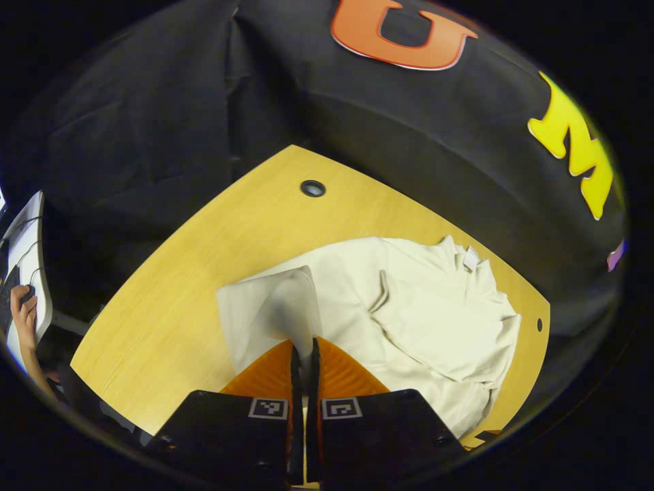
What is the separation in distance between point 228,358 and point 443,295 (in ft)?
1.169

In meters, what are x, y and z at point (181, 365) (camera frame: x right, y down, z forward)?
(-0.182, 0.175, 0.191)

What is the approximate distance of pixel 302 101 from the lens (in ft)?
1.326

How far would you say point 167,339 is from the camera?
0.674 feet

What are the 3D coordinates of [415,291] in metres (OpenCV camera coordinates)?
(0.148, 0.085, 0.332)

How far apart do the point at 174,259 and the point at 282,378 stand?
0.290 meters

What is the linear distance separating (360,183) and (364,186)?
13 mm

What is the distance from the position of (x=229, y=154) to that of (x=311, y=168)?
0.328 meters

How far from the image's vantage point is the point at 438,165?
15.43 inches

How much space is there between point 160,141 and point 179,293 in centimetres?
52.2

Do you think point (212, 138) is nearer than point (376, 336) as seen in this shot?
No

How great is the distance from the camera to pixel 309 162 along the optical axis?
509 millimetres

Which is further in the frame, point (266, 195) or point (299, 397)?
point (266, 195)

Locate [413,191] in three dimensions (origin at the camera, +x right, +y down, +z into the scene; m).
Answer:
(0.208, -0.144, 0.477)

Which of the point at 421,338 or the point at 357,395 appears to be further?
the point at 421,338

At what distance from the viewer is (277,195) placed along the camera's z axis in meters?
0.411

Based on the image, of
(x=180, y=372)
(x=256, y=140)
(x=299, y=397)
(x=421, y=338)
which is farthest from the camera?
(x=256, y=140)

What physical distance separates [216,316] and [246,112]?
588 millimetres

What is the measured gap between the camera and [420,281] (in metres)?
0.348

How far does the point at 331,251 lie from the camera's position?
1.093 ft

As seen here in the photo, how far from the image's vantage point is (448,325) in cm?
30.5

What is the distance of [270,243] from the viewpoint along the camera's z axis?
34.1cm

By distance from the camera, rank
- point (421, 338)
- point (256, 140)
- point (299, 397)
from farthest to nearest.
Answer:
point (256, 140) → point (421, 338) → point (299, 397)
